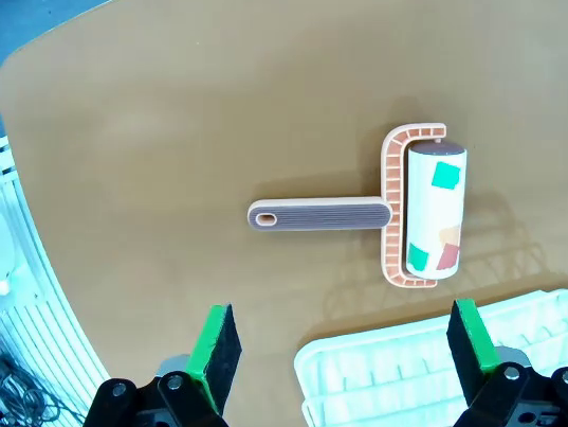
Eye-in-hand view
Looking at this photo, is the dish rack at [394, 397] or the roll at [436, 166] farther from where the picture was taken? Between the roll at [436, 166] and the dish rack at [394, 397], the one that lies farther from the camera is the dish rack.
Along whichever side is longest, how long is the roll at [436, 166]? The true length of the roll at [436, 166], not its pixel size, is 4.2 in.
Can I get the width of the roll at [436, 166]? Side to side, the width of the roll at [436, 166] is about 1.7 in.
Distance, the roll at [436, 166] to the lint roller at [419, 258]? The distance from the roll at [436, 166] to the lint roller at [419, 258] is 2.9 in.
